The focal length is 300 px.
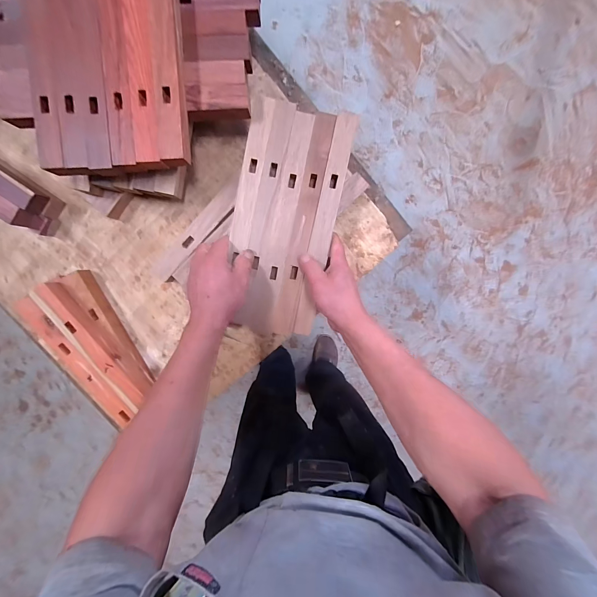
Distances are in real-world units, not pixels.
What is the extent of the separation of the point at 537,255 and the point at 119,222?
1483mm

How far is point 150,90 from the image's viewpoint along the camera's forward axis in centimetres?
36.0

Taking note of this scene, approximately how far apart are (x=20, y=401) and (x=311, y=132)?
61.61 inches

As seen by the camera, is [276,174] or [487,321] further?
[487,321]

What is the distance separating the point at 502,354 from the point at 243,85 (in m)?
1.393

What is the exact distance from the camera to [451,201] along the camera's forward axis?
120.0 cm

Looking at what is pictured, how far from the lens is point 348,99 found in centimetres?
114.0

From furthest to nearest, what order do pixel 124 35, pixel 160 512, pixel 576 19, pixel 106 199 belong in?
1. pixel 576 19
2. pixel 106 199
3. pixel 124 35
4. pixel 160 512

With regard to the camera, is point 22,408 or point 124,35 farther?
point 22,408

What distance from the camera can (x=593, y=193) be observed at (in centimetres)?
117.2

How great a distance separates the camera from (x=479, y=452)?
0.927 ft

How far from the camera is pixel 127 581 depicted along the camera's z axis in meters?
0.229

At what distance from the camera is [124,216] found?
19.16 inches

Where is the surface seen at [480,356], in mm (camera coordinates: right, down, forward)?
(780, 246, 1262)

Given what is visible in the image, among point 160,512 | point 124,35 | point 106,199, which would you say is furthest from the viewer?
point 106,199

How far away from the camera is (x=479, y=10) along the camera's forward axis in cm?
111.8

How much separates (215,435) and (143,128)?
4.066 feet

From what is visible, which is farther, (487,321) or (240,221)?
(487,321)

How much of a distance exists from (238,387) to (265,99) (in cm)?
111.9

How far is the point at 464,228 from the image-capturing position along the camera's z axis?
1.203 metres

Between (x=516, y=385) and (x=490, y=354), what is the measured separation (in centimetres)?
18.7

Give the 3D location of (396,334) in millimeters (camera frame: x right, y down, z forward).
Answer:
(418, 151, 1261)

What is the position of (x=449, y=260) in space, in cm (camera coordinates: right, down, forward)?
(62.4, -15.8, 121.8)
